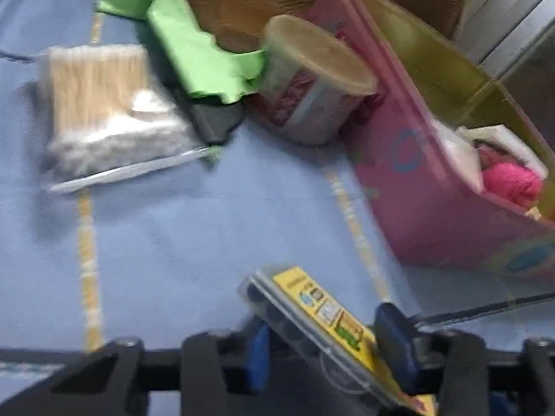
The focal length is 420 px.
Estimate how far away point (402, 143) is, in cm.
27.0
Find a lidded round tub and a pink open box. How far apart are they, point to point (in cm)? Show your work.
Lidded round tub: pixel (315, 93), depth ~ 25.5 cm
Pink open box: pixel (439, 189), depth ~ 24.0 cm
Gap in the image plane ~ 9.5 cm
Depth gap = 25.5 - 24.0 = 1.5 cm
Total distance = sqrt(gap in the image plane**2 + depth gap**2) = sqrt(9.5**2 + 1.5**2) = 9.6 cm
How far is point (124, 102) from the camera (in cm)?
17.6
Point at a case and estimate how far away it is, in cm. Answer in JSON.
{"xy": [320, 320], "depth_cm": 13.8}
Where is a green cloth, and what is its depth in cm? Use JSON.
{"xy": [190, 48], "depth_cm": 24.0}
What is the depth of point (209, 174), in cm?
21.4
